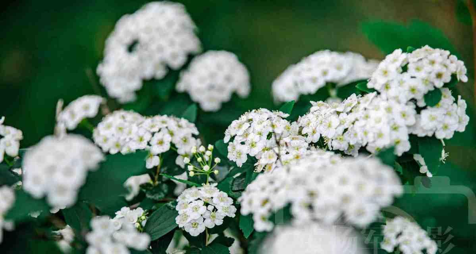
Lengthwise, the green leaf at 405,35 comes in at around 0.055 m.
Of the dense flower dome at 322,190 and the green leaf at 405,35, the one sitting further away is the green leaf.
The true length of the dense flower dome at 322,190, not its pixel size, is 0.063 m.
